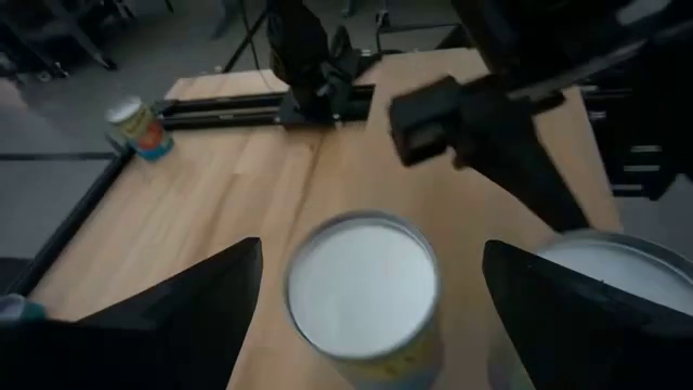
**Tell me the distance from the viewpoint to point x=662, y=178. [m]**
0.547

**Is point x=77, y=278 further back in the scene than point x=22, y=103?**
Nope

**Estimate depth: point x=397, y=176. [m]**
0.310

**Camera-to-point x=229, y=352 range (m)?**
0.082

**Farther one, point x=119, y=288 or point x=166, y=161?**
point x=166, y=161

